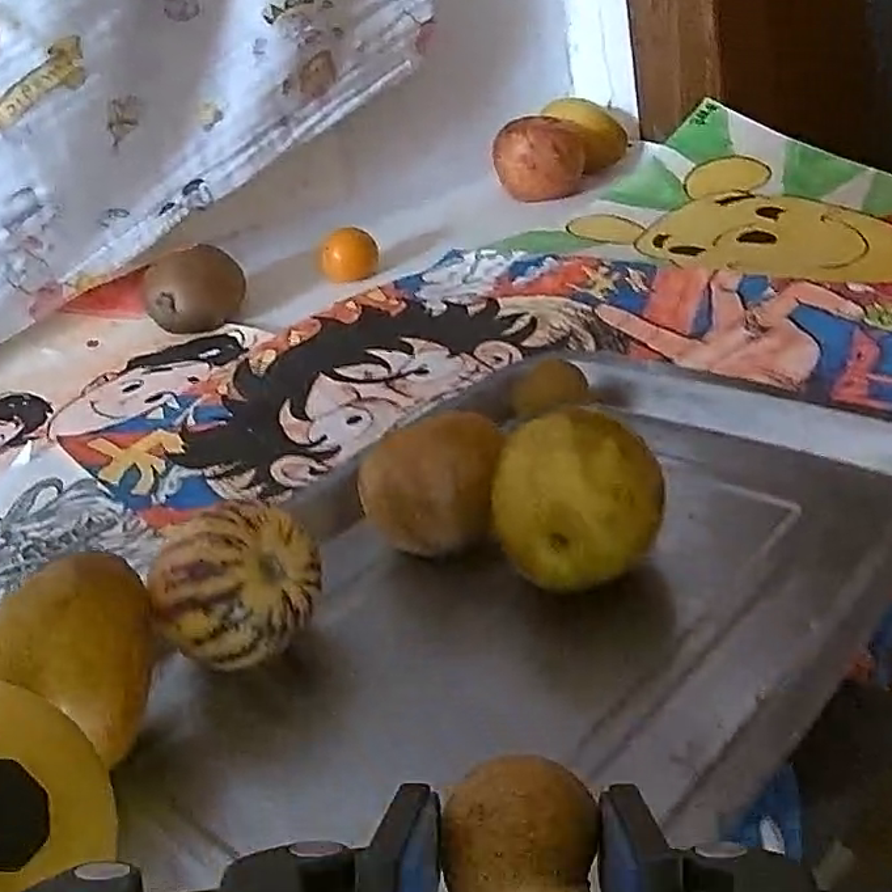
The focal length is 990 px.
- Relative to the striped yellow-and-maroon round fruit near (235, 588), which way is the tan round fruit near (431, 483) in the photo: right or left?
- Right
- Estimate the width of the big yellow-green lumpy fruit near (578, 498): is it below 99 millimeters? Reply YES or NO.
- YES
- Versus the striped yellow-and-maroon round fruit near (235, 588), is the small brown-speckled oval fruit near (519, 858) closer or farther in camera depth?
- Closer
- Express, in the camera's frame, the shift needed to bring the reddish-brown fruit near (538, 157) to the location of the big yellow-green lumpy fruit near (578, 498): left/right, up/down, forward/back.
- Right by 2 millimeters / down by 257 millimeters / back by 348 millimeters
